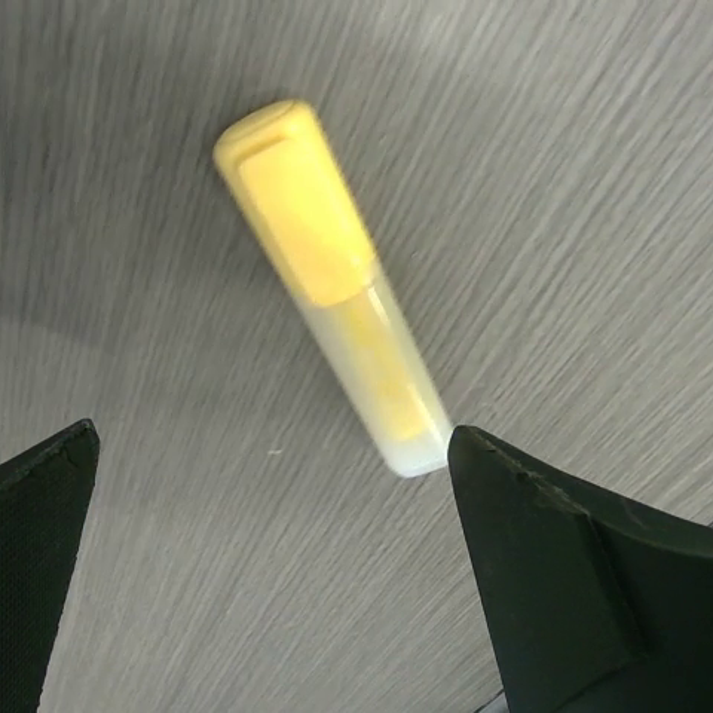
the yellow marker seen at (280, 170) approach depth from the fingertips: 2.8 cm
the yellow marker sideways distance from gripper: right: 0.1 cm
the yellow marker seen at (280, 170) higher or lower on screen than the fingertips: higher
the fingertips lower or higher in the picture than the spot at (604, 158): lower
